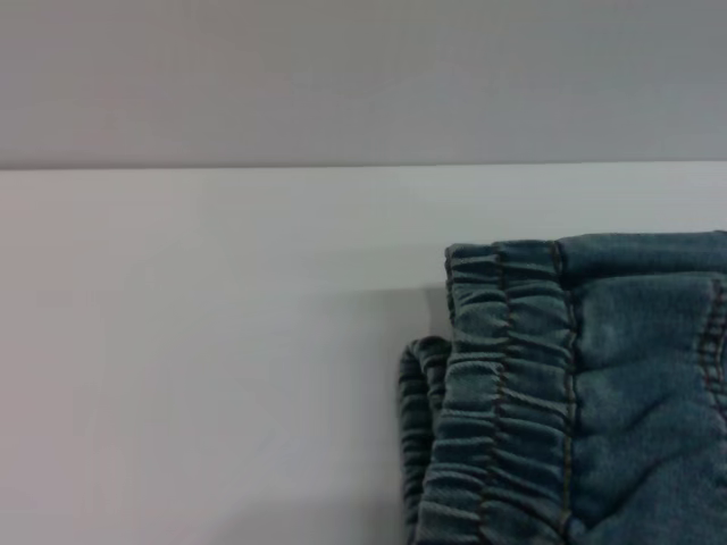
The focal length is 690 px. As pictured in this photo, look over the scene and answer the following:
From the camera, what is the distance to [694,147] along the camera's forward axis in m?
0.37

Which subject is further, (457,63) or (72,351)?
(457,63)

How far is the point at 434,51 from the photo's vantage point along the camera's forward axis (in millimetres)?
310

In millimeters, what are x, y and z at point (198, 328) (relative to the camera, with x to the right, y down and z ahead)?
(-63, 21, 276)

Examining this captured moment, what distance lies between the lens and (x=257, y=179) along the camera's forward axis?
34.0 cm

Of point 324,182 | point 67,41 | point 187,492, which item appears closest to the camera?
point 187,492

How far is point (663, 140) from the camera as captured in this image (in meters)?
0.36

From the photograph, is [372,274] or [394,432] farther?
[372,274]

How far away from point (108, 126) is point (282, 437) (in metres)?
0.17

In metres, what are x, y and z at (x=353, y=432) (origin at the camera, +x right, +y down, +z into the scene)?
(-0.001, 0.056, 0.249)

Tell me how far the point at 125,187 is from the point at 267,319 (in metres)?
0.11

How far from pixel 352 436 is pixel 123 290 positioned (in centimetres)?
11.5

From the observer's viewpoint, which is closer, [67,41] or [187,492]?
[187,492]

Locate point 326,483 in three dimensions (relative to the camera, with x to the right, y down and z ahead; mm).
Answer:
(-10, 70, 235)

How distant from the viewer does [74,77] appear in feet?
0.99

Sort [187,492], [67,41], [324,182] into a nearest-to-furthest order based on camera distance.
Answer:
[187,492] → [67,41] → [324,182]

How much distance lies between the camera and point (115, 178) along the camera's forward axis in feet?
1.09

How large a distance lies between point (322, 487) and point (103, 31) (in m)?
0.20

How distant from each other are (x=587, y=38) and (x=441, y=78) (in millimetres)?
67

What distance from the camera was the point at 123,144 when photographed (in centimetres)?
33.0

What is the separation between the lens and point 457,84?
32.5cm

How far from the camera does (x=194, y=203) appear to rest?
325 mm

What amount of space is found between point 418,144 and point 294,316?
4.73 inches
